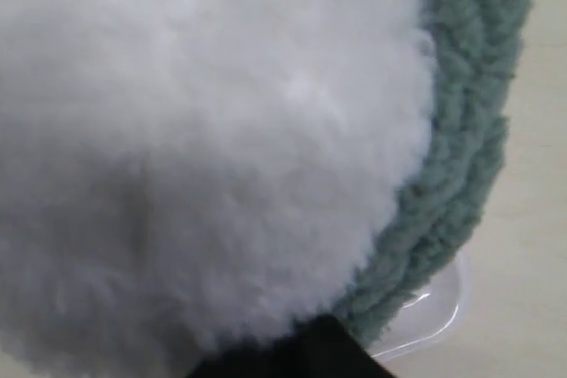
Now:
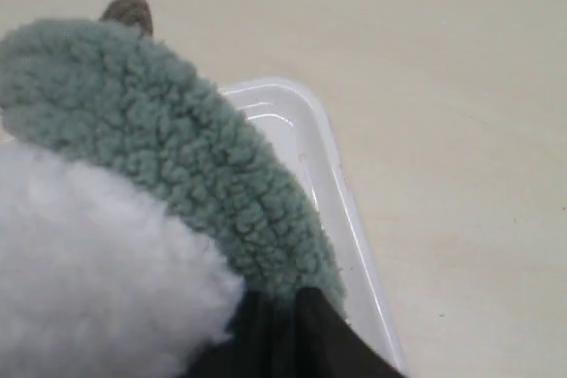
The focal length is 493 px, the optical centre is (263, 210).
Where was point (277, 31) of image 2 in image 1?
out of view
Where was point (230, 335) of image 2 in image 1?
on the gripper
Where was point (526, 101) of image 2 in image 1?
out of view
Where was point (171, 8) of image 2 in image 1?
out of view
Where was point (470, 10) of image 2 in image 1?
out of view
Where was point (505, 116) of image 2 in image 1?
out of view
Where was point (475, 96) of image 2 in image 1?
out of view
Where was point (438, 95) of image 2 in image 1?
out of view
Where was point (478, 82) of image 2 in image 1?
out of view
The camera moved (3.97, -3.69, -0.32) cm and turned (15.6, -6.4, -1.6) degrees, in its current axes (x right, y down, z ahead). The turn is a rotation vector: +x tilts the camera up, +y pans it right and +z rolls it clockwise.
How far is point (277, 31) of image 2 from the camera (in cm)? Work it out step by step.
Match in image 1: out of view, so can't triangulate
Estimated depth: about 30.1 cm
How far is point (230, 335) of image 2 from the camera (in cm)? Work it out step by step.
Match in image 1: it moves with the camera, so can't triangulate
Estimated depth: about 9.2 cm
